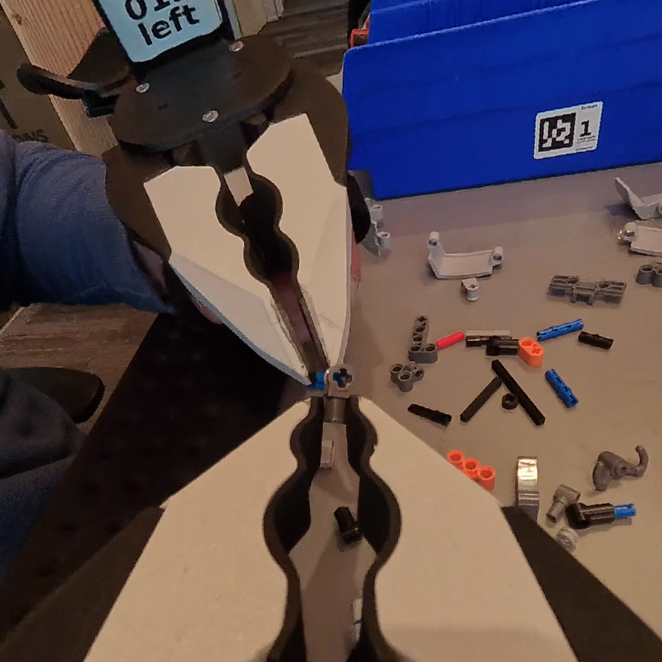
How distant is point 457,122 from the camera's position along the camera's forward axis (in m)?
0.410

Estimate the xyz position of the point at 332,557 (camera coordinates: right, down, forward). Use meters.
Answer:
(0.000, 0.098, 0.215)

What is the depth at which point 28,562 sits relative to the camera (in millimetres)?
218

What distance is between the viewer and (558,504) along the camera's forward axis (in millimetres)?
207

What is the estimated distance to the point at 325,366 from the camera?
0.155 metres

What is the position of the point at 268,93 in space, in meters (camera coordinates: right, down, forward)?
(-0.022, -0.079, 0.222)

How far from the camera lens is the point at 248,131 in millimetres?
223

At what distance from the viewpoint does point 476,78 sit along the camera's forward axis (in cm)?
38.9

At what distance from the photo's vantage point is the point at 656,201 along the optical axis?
35.7 cm

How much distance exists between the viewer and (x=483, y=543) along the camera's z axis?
0.081 meters

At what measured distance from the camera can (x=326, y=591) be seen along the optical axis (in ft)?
0.663
